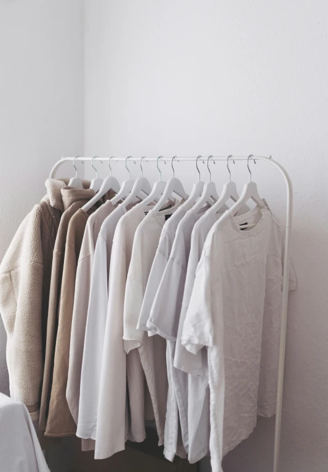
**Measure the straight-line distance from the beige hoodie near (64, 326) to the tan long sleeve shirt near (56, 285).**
0.12 m

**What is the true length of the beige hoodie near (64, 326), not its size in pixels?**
0.66 m

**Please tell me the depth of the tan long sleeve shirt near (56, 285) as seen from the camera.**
2.02 m

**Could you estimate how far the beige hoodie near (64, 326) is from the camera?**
1.99 m

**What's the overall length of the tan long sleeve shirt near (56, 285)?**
0.71 m

